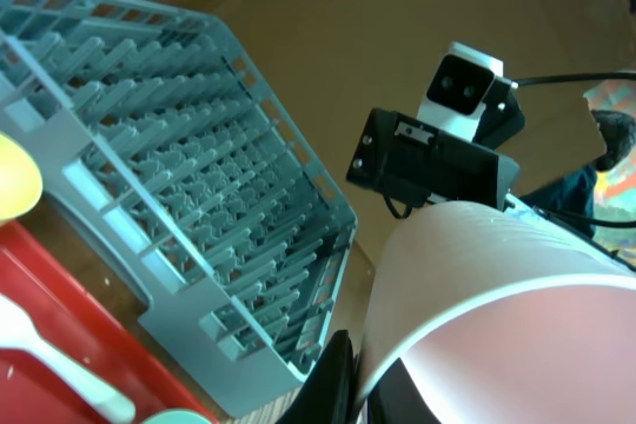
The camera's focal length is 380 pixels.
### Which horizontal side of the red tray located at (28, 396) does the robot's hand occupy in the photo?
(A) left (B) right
(B)

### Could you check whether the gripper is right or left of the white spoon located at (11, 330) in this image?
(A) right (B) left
(A)

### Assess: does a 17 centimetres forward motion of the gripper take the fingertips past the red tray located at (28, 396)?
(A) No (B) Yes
(B)

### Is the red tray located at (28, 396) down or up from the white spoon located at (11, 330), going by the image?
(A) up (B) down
(B)

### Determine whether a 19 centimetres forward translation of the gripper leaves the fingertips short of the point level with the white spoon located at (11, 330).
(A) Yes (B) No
(B)

